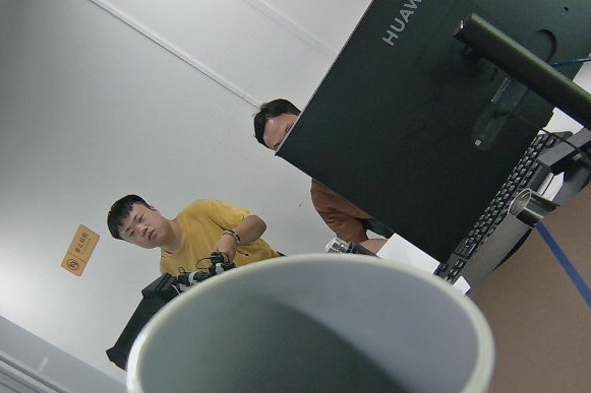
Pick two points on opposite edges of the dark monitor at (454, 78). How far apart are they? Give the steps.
Physical span: about 31.4 cm
Opposite edges: (361, 20), (537, 131)
Apparent span = sqrt((537 - 361)^2 + (131 - 20)^2) = 208 px
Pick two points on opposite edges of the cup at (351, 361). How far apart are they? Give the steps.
Physical span: about 8.4 cm
Opposite edges: (128, 361), (492, 361)
Apparent span = 492 - 128 = 364 px
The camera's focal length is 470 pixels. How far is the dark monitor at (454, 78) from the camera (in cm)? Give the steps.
Depth = focal length * physical span / apparent span = 470 * 31.4 / 208 = 71.0 cm
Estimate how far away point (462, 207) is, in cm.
71.7
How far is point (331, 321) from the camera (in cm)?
14.7
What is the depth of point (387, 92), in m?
0.675
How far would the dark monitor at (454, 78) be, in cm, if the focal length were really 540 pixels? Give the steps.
Depth = focal length * physical span / apparent span = 540 * 31.4 / 208 = 81.5 cm
